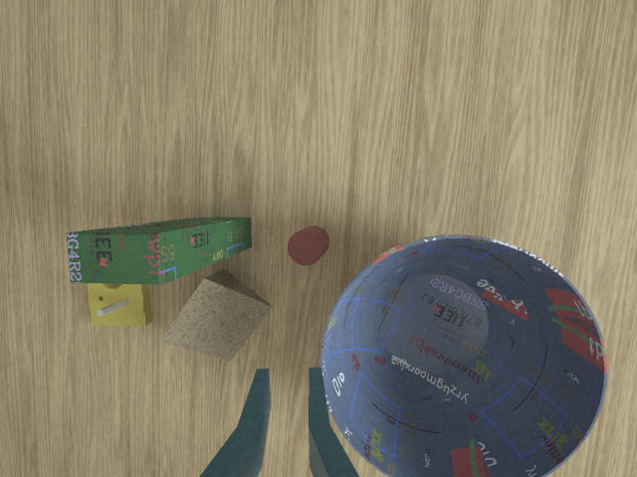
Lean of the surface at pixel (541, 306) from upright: 26 deg
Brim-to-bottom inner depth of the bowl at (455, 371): 7.9 cm
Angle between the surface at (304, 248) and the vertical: 90 deg
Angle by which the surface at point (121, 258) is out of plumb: 90 deg
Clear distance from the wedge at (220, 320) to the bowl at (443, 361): 7.2 cm
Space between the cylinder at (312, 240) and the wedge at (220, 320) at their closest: 5.4 cm
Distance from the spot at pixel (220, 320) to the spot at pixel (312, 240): 10.7 cm
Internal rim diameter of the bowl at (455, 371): 15.5 cm
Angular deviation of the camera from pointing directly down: 11 deg
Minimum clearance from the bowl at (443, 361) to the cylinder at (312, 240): 2.9 cm
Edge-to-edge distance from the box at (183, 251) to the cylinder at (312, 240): 4.0 cm
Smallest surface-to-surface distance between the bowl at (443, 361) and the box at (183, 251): 8.0 cm
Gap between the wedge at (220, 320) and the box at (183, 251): 1.9 cm
